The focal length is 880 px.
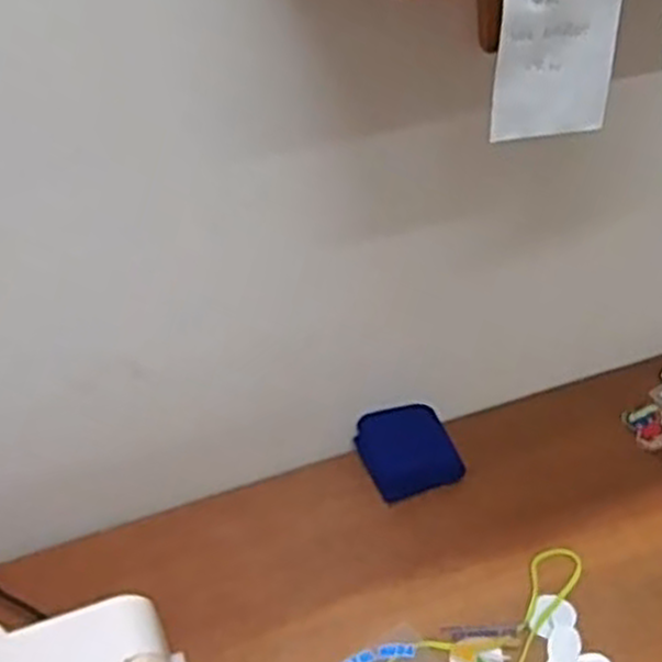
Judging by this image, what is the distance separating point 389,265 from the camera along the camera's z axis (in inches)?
41.14

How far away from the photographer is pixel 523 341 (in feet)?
3.682

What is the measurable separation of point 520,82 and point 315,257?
488 mm

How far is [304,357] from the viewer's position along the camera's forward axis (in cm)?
107.3

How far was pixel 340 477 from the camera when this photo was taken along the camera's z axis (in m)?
1.096

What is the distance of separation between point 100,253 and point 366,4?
0.342 metres

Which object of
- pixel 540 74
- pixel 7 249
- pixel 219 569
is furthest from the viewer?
pixel 219 569

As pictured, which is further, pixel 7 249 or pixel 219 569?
pixel 219 569

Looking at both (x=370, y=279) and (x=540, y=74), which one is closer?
(x=540, y=74)

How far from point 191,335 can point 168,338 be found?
25 mm

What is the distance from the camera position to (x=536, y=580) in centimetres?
93.7

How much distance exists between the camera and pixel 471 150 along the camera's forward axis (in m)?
0.986

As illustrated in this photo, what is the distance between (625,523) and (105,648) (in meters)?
0.595

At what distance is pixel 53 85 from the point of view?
0.839 meters

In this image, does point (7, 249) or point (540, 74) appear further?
point (7, 249)

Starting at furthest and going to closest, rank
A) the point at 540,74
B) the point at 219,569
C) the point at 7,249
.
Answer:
the point at 219,569 > the point at 7,249 > the point at 540,74

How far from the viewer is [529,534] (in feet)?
3.263

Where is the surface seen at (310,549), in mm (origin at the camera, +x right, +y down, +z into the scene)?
(-25, 255, 1013)

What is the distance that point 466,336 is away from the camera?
1.106m

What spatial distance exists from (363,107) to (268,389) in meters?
0.343

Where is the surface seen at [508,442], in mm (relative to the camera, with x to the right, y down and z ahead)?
(228, 143, 1105)

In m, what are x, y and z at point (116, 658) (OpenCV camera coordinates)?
(-0.179, 0.274, 0.735)

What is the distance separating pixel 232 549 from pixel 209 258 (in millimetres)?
327
